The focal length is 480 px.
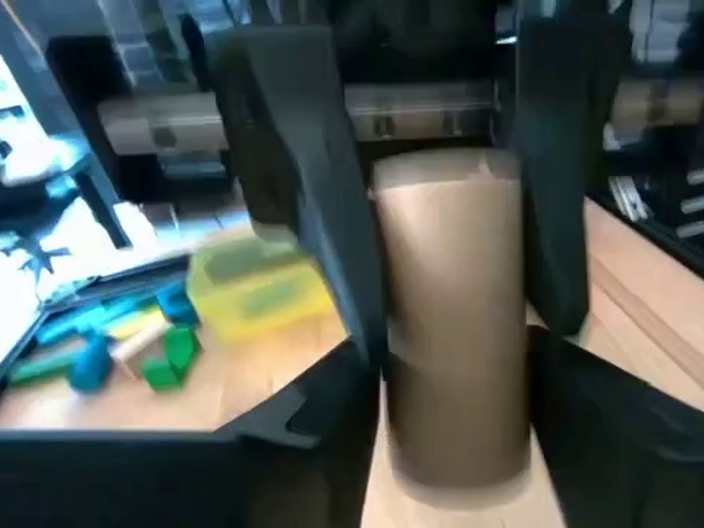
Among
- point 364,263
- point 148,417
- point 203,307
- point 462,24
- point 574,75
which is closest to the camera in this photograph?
point 364,263

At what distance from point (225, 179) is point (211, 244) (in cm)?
45.1

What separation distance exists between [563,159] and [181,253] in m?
0.67

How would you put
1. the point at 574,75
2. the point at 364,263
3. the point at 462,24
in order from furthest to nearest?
1. the point at 462,24
2. the point at 574,75
3. the point at 364,263

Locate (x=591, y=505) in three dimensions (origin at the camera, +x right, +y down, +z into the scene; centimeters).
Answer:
(3.7, 3.7, 7.0)

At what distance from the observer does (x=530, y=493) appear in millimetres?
296

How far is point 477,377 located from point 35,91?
3487mm

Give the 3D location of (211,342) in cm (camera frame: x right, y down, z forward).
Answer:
(-14.8, 8.4, 52.2)

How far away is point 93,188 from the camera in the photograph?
86.89 inches

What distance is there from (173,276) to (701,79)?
0.62 meters

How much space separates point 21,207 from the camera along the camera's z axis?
253.3 centimetres

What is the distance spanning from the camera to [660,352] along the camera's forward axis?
1.191 ft

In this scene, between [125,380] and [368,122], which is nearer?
[368,122]

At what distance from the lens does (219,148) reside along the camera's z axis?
14.0 cm

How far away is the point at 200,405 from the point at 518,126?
41.5cm

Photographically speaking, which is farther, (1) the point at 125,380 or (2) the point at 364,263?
(1) the point at 125,380

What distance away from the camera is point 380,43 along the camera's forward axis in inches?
5.12

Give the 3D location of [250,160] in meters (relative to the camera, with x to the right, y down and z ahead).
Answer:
(-0.026, -0.027, 0.126)

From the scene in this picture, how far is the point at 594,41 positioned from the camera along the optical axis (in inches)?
4.15

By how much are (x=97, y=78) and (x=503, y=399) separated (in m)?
0.13

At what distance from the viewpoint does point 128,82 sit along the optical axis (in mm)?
135

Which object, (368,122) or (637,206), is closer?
(368,122)

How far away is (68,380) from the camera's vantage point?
1.717 feet
